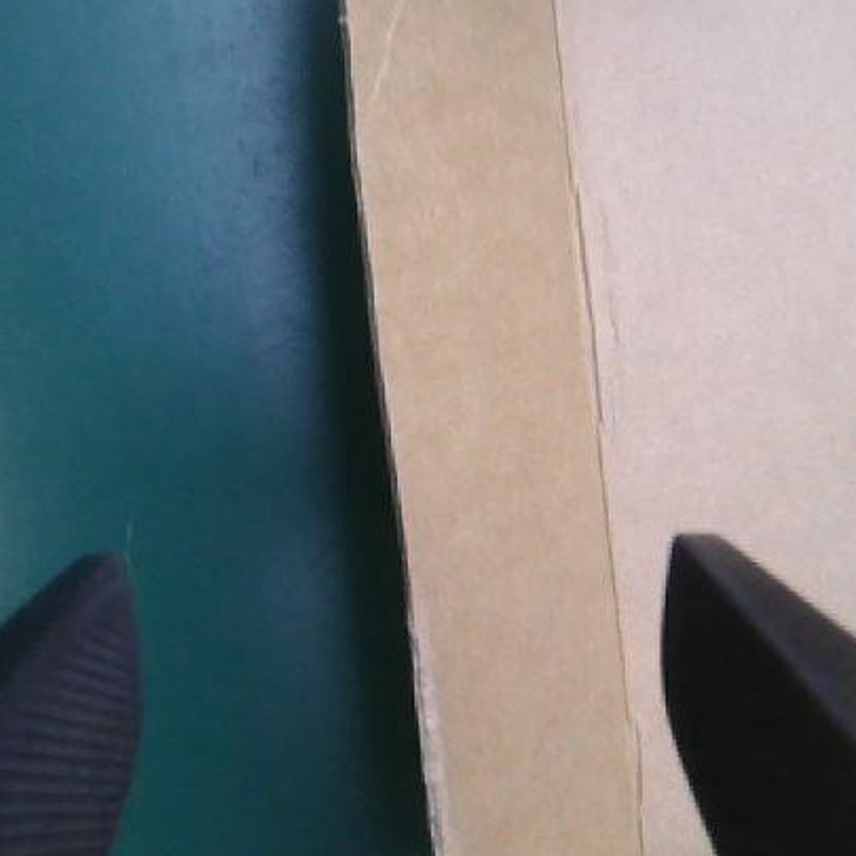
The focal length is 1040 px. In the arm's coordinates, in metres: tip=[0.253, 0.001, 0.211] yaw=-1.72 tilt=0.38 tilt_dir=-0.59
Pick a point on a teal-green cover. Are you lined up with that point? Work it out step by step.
Teal-green cover: pixel (43, 282)
Where the gripper would land: (301, 460)
Offset right in the image: about -0.061 m
Offset up in the image: about 0.047 m
Image right, in the arm's axes = (cos(yaw), sin(yaw)) = (cos(-1.72), sin(-1.72)) = (-0.149, -0.989)
Image up, in the arm's axes = (-sin(yaw), cos(yaw)) = (0.989, -0.149)
Move = offset right * image right + offset up * image up = -0.061 * (-0.149, -0.989) + 0.047 * (0.989, -0.149) = (0.056, 0.053) m
New position = tip + move = (0.253, 0.001) + (0.056, 0.053) = (0.309, 0.054) m
Length of the move = sqrt(0.056^2 + 0.053^2) = 0.077 m
Lined up (within 0.02 m)? 0.077 >= 0.02, so no
